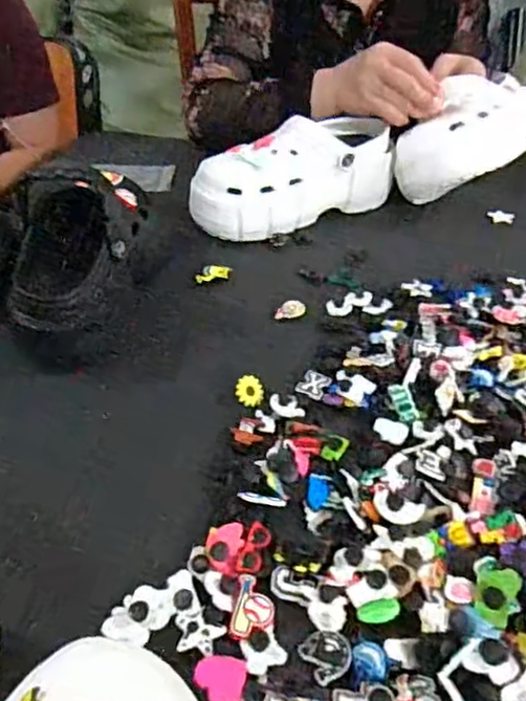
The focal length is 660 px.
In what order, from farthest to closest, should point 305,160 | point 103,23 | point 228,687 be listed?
point 103,23 → point 305,160 → point 228,687

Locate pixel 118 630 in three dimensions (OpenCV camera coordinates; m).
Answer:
(-0.080, 0.155, 0.375)

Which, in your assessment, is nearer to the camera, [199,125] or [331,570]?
[331,570]

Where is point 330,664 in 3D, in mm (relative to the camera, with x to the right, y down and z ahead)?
(35, 165, 361)

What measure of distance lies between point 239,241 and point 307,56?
1.189ft

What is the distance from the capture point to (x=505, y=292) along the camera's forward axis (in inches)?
24.74

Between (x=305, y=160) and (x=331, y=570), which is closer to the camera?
(x=331, y=570)

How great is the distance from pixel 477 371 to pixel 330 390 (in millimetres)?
120

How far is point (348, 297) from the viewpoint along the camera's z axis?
0.616 meters

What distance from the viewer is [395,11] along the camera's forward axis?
902 mm

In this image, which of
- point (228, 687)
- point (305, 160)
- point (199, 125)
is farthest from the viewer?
point (199, 125)

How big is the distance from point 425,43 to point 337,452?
70.1 centimetres

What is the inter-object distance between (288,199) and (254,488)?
0.359 metres

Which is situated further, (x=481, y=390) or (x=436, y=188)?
(x=436, y=188)

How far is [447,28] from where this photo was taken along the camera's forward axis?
92.4cm

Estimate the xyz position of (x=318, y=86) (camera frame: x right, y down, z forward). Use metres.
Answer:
(0.063, -0.300, 0.744)

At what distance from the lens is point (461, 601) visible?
0.378m

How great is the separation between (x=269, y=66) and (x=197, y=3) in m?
0.428

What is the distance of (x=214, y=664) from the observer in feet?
1.176

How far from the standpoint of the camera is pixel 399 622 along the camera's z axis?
0.373 metres

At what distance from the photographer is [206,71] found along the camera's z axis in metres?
0.838

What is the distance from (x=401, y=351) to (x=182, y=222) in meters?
0.266

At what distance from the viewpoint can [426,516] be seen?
42.4 cm
